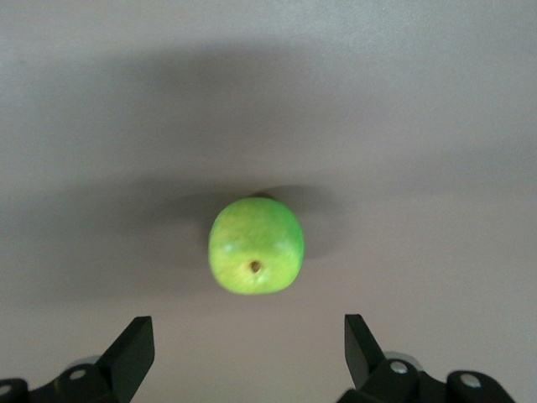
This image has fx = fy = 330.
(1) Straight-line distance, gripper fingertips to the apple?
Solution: 83 mm.
